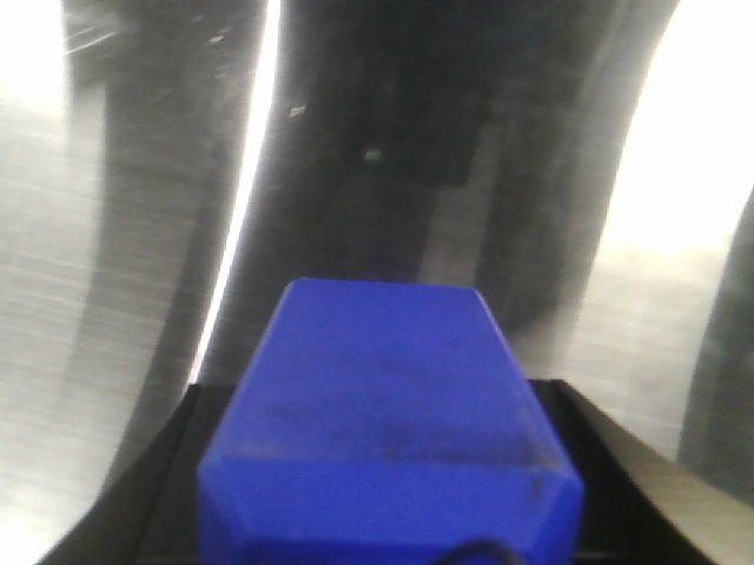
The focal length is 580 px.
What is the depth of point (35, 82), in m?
0.242
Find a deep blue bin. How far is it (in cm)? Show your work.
Position in the image: (385, 436)
Edge pixels: (222, 421), (547, 421)
Apparent size = 547 - 222 = 325 px
Actual size ~ 4.2 cm
Depth = focal length * actual size / apparent size = 580 * 4.2 / 325 = 7.5 cm
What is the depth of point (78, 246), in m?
0.235
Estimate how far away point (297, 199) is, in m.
0.236
